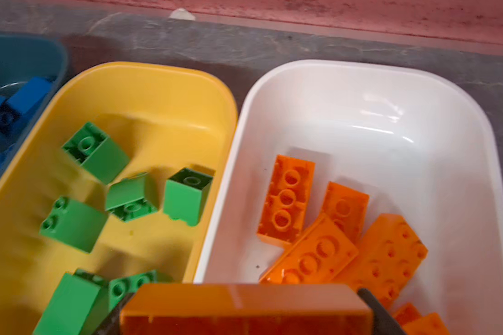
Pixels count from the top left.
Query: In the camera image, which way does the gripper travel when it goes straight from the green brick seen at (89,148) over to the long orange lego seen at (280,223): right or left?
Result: Right.
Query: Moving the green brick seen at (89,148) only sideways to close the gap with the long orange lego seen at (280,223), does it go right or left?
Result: Right.
